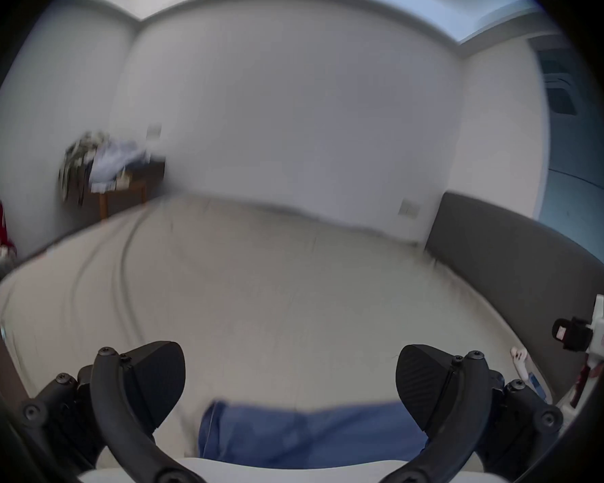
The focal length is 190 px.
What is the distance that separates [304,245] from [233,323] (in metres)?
0.544

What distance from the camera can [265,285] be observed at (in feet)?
1.721

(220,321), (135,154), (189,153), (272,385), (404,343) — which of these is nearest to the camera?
(272,385)

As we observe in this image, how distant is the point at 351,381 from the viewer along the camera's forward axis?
29.7cm

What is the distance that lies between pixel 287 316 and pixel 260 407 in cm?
23.0

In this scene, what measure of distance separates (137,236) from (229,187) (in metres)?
0.857

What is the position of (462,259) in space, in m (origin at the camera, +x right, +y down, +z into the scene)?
(1.013, 0.102, 0.951)

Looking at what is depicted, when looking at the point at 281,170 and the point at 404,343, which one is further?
the point at 281,170

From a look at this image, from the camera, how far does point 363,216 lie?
137.1cm

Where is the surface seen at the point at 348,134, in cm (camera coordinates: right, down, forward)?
(32.2, -73.3, 117.5)

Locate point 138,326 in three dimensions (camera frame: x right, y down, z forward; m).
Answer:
(-0.326, 0.169, 0.268)

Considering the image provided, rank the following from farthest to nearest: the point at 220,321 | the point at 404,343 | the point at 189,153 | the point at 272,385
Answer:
the point at 189,153
the point at 404,343
the point at 220,321
the point at 272,385

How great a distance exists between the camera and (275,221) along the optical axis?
108.6 centimetres

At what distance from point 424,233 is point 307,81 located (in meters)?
1.444

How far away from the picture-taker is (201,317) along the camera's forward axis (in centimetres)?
35.7

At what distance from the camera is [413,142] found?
45.57 inches

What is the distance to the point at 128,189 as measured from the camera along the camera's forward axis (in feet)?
2.628

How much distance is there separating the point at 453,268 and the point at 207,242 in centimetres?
140.6

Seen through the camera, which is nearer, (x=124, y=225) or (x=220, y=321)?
(x=220, y=321)

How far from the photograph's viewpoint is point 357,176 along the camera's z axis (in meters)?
1.276

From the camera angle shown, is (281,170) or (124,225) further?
(281,170)

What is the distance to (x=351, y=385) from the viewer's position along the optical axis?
29.0cm

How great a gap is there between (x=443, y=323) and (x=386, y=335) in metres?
0.283
